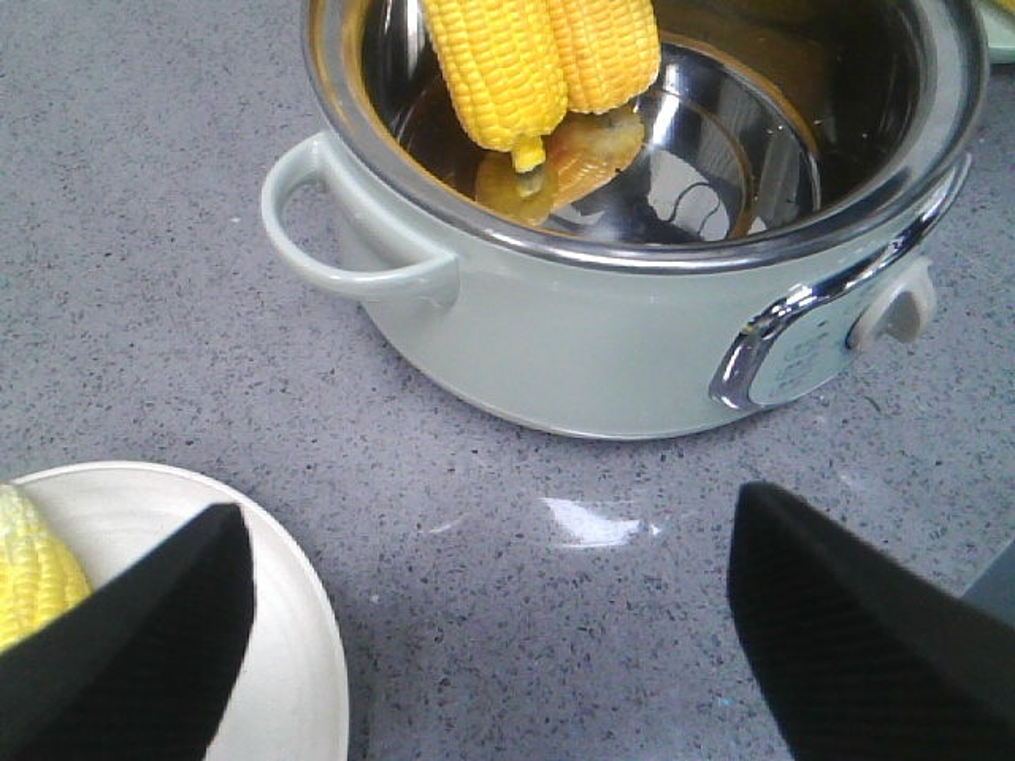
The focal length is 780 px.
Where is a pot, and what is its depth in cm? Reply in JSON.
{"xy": [695, 294], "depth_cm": 23.3}
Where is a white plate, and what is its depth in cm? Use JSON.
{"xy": [111, 511], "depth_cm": 30.8}
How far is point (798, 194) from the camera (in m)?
0.34
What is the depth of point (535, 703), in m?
0.29
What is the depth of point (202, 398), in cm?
35.2
